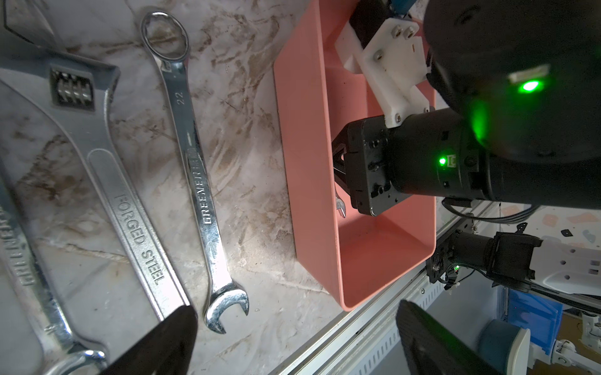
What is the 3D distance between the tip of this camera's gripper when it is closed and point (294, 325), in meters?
0.190

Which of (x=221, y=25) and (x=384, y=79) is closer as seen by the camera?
(x=384, y=79)

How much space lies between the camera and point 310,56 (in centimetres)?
15.2

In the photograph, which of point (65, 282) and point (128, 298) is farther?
point (128, 298)

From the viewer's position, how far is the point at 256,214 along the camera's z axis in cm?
21.8

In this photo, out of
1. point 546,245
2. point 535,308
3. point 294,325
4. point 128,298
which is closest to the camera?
point 128,298

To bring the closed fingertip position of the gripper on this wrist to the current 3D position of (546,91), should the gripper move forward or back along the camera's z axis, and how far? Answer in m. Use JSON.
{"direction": "back", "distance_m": 0.033}

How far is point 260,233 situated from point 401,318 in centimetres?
15.7

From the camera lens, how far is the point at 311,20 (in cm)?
14.3

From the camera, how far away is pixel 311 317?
0.270 m

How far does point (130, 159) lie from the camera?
16.0 centimetres

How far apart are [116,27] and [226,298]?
220mm

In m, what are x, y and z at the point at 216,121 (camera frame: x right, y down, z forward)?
(-0.072, -0.061, 0.190)

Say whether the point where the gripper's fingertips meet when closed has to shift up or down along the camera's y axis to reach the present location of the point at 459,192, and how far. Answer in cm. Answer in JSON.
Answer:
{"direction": "up", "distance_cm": 5.2}

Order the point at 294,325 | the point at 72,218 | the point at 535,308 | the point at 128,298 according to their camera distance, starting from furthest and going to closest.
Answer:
1. the point at 535,308
2. the point at 294,325
3. the point at 128,298
4. the point at 72,218

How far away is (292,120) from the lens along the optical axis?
0.192 metres

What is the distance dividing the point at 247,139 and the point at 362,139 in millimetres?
112

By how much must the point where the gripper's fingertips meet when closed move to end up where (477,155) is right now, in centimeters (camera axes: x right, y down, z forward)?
(9.8, -7.0, 1.9)

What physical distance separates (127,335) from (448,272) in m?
0.543

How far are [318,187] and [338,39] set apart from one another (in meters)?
0.120

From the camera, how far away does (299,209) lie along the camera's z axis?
215 millimetres

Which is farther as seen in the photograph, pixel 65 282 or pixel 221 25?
pixel 221 25

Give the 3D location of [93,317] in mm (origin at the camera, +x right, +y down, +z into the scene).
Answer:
(-152, 86, 156)

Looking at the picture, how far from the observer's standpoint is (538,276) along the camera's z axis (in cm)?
32.6

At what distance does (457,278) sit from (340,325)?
381 millimetres

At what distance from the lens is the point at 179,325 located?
82 millimetres

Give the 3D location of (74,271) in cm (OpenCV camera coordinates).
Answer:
(-15.8, 5.1, 14.9)
